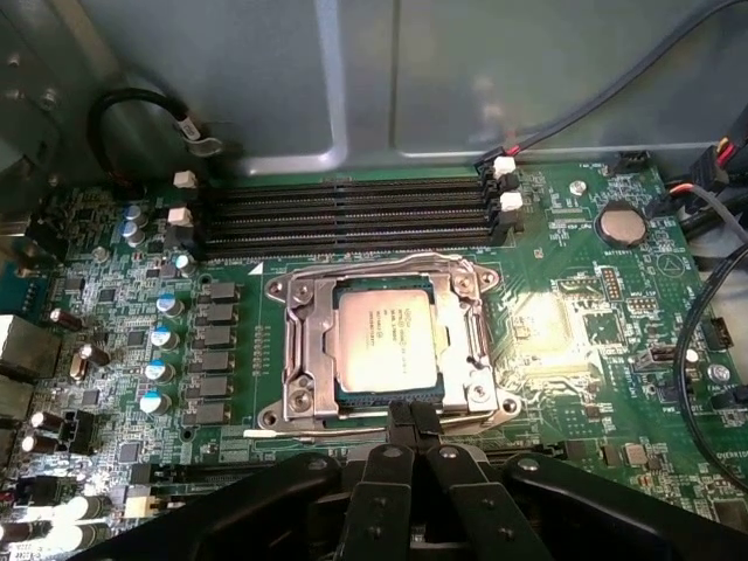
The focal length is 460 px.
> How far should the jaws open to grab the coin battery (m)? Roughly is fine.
approx. 0.02 m
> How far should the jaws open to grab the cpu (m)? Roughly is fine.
approx. 0.04 m
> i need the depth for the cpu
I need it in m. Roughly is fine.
approx. 0.19 m
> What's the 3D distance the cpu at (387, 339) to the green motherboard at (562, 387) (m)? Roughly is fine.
approx. 0.07 m
